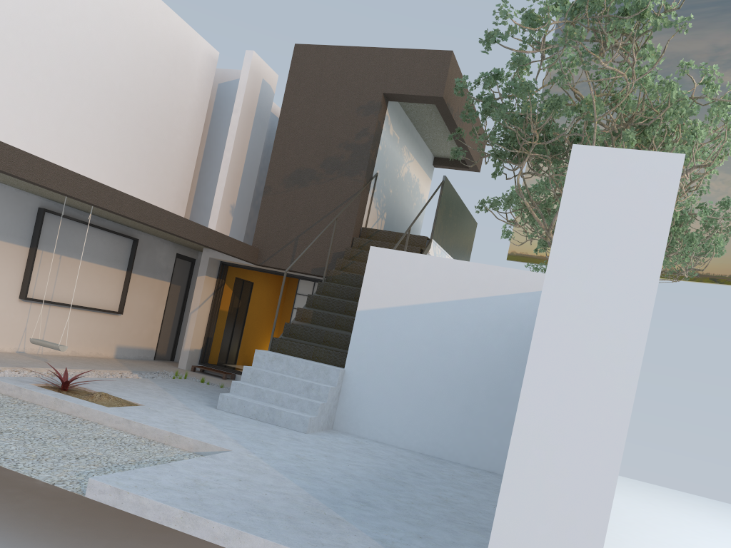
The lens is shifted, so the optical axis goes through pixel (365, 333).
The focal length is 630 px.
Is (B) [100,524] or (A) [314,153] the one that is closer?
(B) [100,524]

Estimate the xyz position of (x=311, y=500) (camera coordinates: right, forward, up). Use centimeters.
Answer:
(-36, 426, -113)

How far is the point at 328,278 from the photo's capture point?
30.4 ft

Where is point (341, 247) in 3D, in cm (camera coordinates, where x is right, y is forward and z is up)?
(-38, 1002, 136)

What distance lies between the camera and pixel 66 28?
28.0 feet

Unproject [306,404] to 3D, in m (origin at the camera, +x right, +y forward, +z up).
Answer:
(-0.66, 7.08, -0.79)

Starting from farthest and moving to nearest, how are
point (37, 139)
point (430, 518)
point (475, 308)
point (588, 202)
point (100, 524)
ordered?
point (37, 139), point (475, 308), point (100, 524), point (430, 518), point (588, 202)

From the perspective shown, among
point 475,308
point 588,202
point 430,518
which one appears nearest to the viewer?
point 588,202

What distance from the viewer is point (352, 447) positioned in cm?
658

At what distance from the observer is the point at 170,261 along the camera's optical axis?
37.7 feet

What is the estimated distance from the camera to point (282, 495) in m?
4.23

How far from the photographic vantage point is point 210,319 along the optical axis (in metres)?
11.5

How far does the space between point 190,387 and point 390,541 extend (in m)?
5.51

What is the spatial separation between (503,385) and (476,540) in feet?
9.88

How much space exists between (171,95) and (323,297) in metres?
4.84

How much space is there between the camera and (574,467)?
2.85m

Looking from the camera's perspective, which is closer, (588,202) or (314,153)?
(588,202)

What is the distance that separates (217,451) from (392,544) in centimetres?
216

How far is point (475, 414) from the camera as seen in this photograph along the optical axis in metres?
7.01

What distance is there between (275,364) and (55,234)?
399 centimetres

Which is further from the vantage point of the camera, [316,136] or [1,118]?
[316,136]

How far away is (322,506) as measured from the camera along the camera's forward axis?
4.17 meters

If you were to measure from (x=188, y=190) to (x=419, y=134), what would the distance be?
447 centimetres
